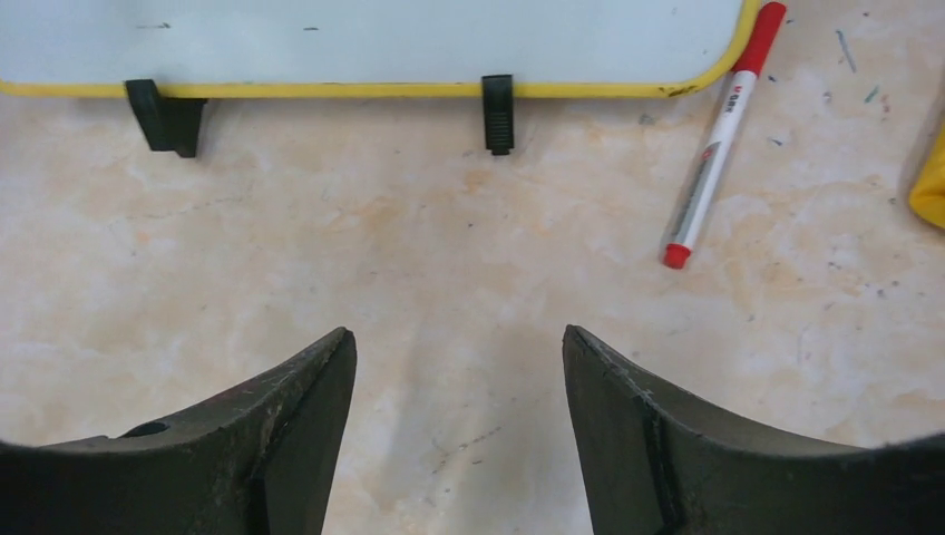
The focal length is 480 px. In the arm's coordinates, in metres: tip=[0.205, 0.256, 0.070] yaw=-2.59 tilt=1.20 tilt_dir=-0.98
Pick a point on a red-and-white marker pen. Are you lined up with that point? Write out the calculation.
Red-and-white marker pen: at (690, 231)
Going straight down, the gripper lands at: (476, 364)
Offset right in the image ≈ 0.091 m
Offset up in the image ≈ 0.053 m
Image right, in the arm's axes = (cos(yaw), sin(yaw)) = (cos(-2.59), sin(-2.59)) = (-0.852, -0.524)
Image up, in the arm's axes = (-sin(yaw), cos(yaw)) = (0.524, -0.852)
Move = offset right * image right + offset up * image up = 0.091 * (-0.852, -0.524) + 0.053 * (0.524, -0.852) = (-0.050, -0.093) m
Target = tip + move = (0.205, 0.256) + (-0.050, -0.093) = (0.155, 0.163) m
Distance to move = sqrt((-0.050)^2 + (-0.093)^2) = 0.106 m
Lined up (within 0.02 m)? 0.106 >= 0.02, so no
